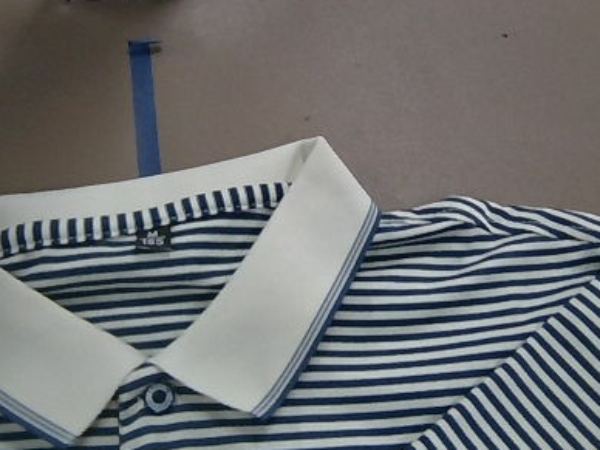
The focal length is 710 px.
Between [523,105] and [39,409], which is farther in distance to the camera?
[523,105]

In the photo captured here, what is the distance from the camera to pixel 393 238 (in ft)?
0.977

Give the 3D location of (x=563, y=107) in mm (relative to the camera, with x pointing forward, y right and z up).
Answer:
(349, 130, 58)

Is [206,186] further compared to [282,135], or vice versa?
[282,135]

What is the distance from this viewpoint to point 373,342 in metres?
0.291

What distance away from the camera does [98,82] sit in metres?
0.342

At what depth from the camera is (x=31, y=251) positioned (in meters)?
0.288

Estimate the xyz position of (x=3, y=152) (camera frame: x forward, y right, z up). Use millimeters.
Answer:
(323, -133, 33)

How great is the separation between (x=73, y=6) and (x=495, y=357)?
264mm

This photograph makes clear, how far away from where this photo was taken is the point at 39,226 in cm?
29.0

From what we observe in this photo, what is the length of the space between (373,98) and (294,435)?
163 mm

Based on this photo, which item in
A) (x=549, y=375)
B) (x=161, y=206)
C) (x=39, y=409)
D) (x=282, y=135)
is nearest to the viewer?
(x=39, y=409)

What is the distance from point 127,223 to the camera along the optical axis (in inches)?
11.75

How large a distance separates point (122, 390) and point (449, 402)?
0.407ft

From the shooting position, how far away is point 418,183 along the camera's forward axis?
0.327 metres

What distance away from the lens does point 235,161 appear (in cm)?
31.9

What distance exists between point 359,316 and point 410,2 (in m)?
0.179

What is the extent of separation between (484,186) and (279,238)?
102mm

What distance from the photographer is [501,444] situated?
270mm

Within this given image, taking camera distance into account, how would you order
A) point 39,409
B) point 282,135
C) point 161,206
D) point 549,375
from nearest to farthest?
point 39,409 < point 549,375 < point 161,206 < point 282,135

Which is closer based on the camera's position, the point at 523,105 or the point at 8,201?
the point at 8,201

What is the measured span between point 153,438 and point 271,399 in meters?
0.045

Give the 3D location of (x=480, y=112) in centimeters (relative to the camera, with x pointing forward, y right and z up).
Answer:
(34.5, 8.8, 5.5)
